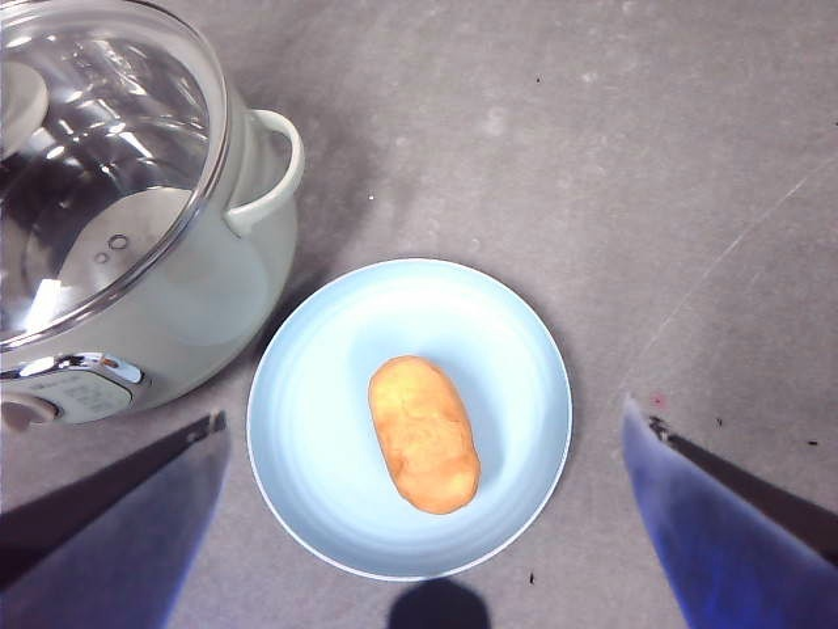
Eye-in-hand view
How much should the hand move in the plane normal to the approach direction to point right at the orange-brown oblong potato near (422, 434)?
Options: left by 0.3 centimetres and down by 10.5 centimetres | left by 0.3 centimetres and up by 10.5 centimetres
left by 0.3 centimetres and down by 10.5 centimetres
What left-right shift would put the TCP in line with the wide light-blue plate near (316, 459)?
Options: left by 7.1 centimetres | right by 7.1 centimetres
left by 7.1 centimetres
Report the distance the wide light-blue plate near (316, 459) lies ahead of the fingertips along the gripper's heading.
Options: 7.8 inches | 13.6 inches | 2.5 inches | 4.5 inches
7.8 inches
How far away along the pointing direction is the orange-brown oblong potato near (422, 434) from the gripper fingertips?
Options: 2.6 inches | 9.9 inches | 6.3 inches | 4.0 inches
6.3 inches
